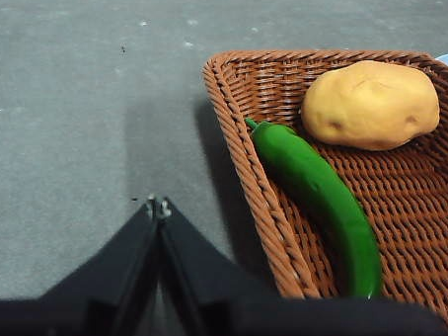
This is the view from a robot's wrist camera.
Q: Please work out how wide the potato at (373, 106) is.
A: 6.2 cm
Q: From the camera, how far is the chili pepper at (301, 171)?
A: 27.1 cm
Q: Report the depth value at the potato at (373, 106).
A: 30.0 cm
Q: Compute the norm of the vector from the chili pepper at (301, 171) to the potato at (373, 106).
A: 7.6 cm
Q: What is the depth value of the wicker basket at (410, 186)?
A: 30.3 cm
